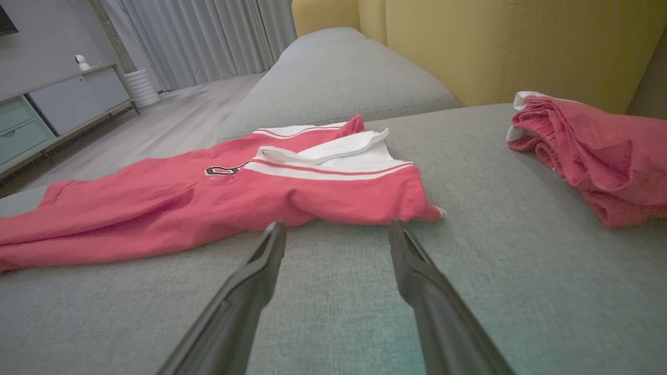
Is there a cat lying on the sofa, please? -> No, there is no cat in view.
Which is nearer to us in this shot, the yellow backrest at pixel [495, 47] or the spot at [509, 273]? Answer in a sentence. -> Out of the yellow backrest at pixel [495, 47] and the spot at [509, 273], closest to the camera is the spot at [509, 273].
Of the spot at [499, 114] and the spot at [339, 286], which one is farther from the camera? Answer in a sentence. -> Between the spot at [339, 286] and the spot at [499, 114], the greater distance from the camera belongs to the spot at [499, 114].
camera to the spot at [415, 272] distance pls
Give it in mm. A rough figure will do. Answer in a sentence. -> The spot at [415, 272] is at a depth of 80 mm.
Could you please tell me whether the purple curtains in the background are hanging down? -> They're hanging, but they're grey.
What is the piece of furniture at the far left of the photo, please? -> A low cabinet.
